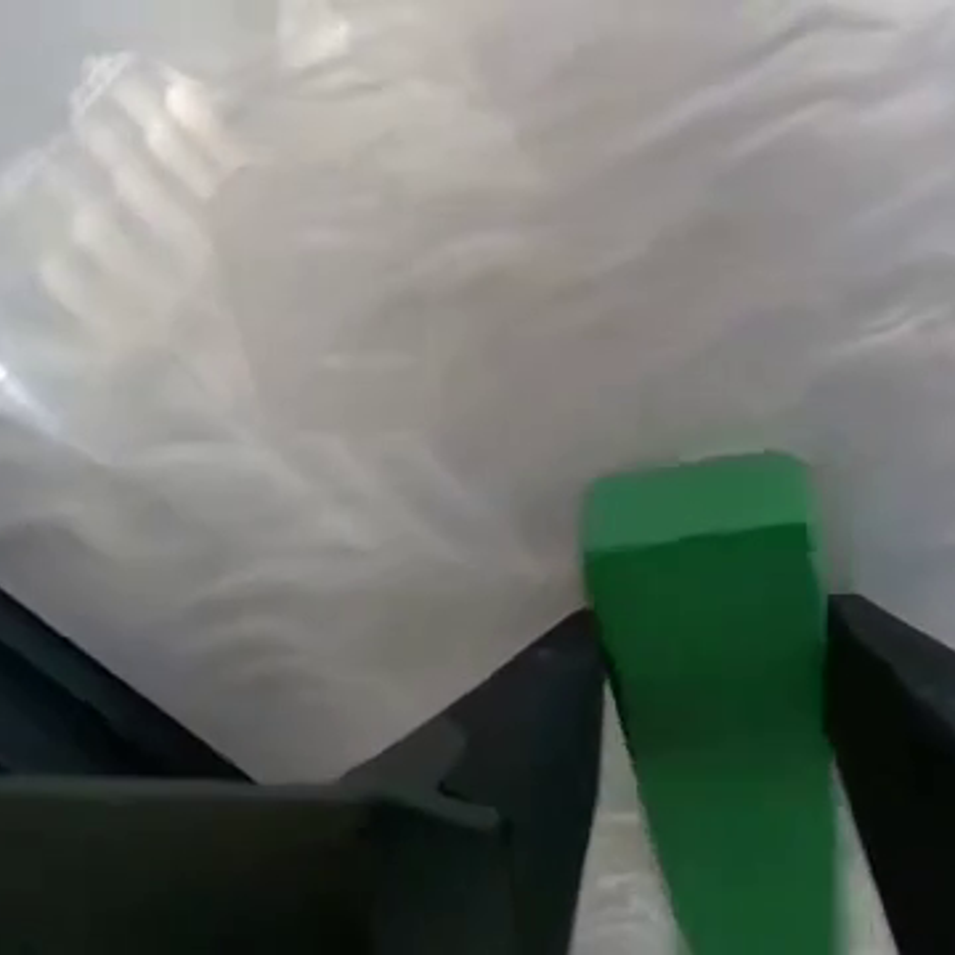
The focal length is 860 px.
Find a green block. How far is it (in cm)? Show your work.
Position in the image: (696, 529)
Opposite edges: (625, 725), (820, 699)
Size in pixels = √((820 - 625)² + (725 - 699)²) = 197 px
Real size ≈ 2.2 cm
Distance = focal length × real size / size in pixels = 860 × 2.2 / 197 = 9.6 cm
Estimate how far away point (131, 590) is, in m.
0.110
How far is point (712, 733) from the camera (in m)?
0.099
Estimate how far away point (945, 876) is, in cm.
7.2
